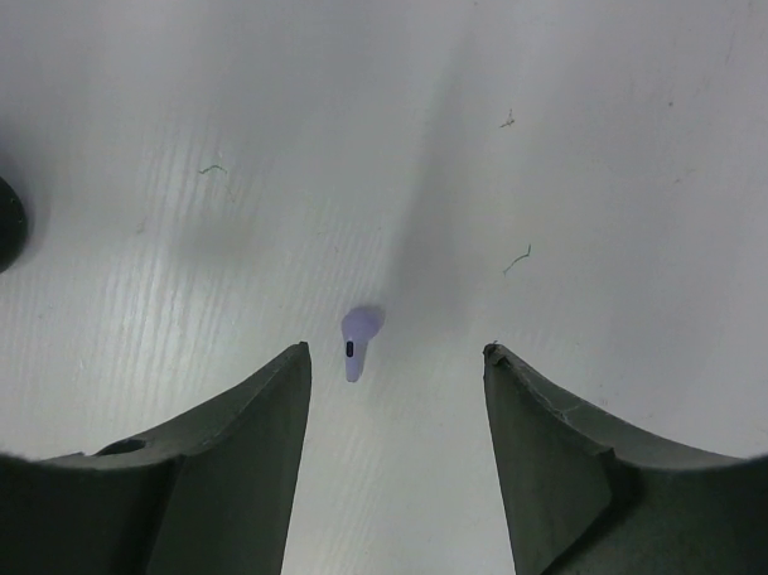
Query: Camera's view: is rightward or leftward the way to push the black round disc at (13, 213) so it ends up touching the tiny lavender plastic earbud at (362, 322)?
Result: rightward
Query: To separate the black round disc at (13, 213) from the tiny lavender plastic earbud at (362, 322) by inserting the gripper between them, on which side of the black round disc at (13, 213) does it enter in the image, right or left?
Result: right
